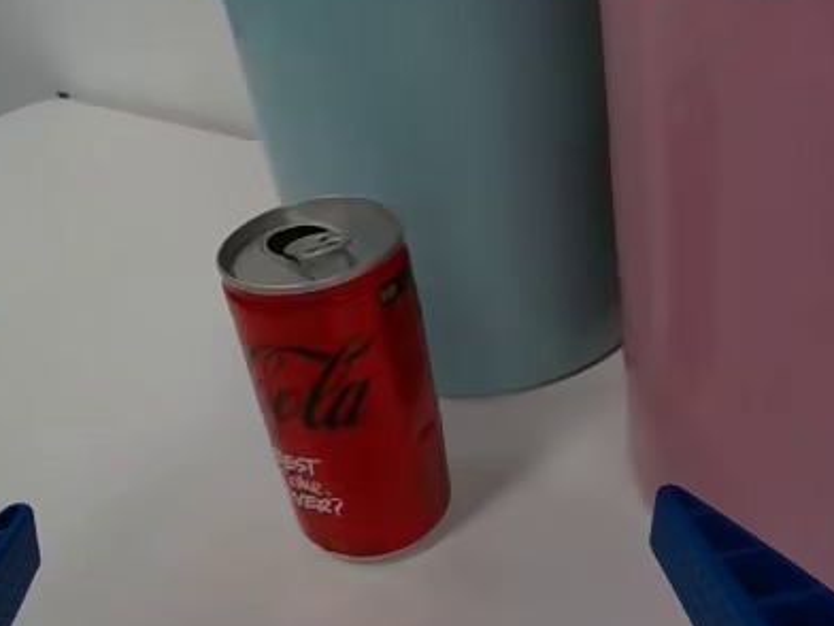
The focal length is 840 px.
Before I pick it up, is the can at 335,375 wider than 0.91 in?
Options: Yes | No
Yes
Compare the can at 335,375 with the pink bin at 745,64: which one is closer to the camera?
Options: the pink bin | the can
the pink bin
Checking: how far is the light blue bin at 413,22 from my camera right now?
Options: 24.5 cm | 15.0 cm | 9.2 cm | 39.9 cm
24.5 cm
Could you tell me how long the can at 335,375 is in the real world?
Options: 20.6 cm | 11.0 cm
11.0 cm
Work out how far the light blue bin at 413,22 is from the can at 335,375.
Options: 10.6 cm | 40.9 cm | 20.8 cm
10.6 cm
